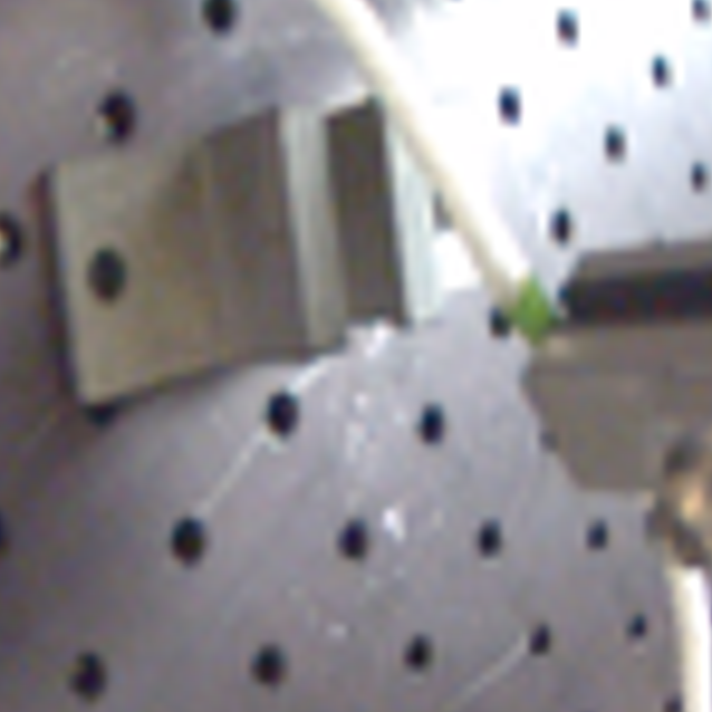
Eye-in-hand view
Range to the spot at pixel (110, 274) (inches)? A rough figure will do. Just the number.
6
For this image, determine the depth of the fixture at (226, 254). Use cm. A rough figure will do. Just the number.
16
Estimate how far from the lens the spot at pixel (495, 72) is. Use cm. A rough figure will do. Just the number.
21
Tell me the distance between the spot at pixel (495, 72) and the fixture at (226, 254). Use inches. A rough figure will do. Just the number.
3
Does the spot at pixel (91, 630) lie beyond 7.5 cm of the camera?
Yes.
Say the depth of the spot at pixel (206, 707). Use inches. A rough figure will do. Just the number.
7
